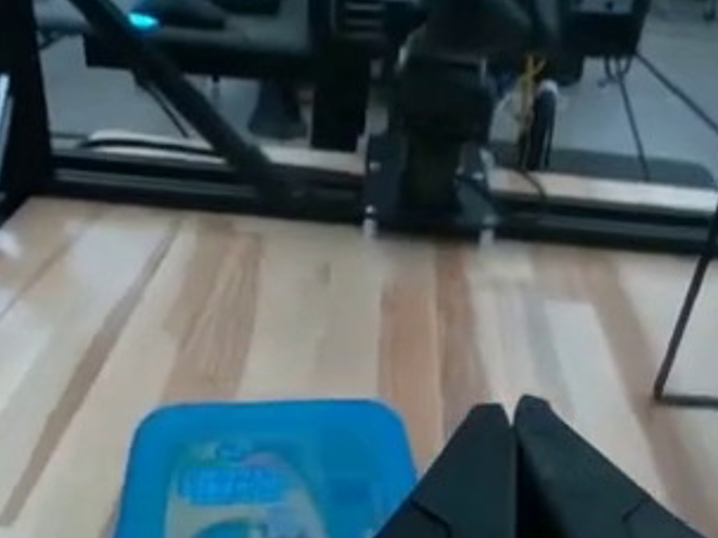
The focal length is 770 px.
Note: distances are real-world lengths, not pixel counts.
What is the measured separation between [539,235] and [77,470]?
0.46 meters

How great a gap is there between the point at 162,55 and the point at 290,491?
457mm

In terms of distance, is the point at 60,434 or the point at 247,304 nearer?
the point at 60,434

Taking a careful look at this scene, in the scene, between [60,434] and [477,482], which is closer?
[477,482]

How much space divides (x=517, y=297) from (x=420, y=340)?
0.11m

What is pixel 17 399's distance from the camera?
0.47 m

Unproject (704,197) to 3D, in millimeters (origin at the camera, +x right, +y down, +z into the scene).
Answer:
(391, -80, 839)

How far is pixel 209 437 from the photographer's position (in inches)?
14.94

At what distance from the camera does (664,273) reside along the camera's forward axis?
68.5cm

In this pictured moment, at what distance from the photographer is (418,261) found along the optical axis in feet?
2.19

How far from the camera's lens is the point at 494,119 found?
0.67 meters

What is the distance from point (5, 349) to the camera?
517 millimetres

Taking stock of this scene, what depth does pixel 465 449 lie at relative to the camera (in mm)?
87

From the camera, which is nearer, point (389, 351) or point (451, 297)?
point (389, 351)

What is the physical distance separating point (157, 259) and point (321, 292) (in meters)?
0.14

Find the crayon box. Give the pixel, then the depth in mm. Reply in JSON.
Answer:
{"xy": [245, 501], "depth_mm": 350}

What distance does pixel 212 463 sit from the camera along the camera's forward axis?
0.37 meters

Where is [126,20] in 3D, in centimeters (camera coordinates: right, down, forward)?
(-19.4, -20.8, 67.2)
